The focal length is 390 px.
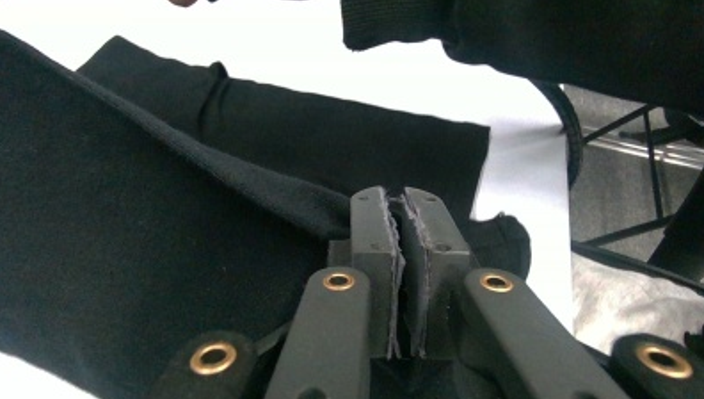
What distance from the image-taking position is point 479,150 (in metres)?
0.260

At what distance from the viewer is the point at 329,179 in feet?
0.796

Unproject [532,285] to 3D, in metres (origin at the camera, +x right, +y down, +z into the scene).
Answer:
(0.096, 0.046, 0.204)

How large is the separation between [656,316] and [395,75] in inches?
10.61

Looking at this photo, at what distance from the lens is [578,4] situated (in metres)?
0.172

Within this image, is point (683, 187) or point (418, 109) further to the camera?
point (683, 187)

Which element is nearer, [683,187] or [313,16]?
[313,16]

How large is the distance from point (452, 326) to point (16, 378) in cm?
20.0

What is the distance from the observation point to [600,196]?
1059mm

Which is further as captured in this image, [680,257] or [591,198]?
[591,198]

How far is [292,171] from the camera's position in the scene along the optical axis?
0.808ft

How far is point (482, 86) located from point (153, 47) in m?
0.287

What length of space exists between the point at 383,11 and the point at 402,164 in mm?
102

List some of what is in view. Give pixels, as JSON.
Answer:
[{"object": "cloth", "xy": [116, 203]}]

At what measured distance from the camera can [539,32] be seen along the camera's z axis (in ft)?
0.597

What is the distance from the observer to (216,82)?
11.91 inches

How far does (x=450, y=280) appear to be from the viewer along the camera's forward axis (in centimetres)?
8.3

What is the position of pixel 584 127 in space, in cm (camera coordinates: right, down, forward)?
(73.1, -22.7, 119.2)
